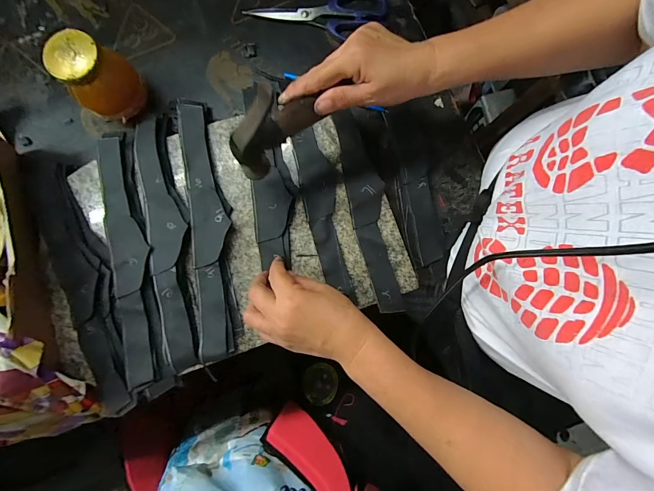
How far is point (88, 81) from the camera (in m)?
0.35
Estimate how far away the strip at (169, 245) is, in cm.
37.4
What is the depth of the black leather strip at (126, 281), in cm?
36.8
